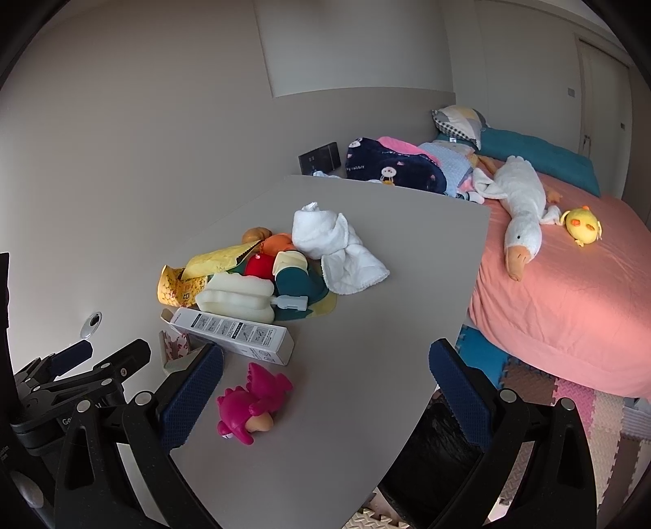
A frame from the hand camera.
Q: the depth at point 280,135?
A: About 0.559 metres
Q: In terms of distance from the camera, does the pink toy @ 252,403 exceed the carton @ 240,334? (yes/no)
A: No
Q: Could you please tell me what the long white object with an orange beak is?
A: A goose plush toy
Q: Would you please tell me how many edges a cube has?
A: Twelve edges
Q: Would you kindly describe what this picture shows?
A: A grey table holds a pile of colourful items, a white cloth, a white box and a bright pink toy, with black gripper parts in front and a pink-covered bed with plush toys and clothes behind.
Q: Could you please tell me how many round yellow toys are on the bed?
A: One
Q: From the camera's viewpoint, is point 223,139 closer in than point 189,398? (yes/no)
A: No
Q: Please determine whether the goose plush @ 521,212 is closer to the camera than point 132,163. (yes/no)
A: No
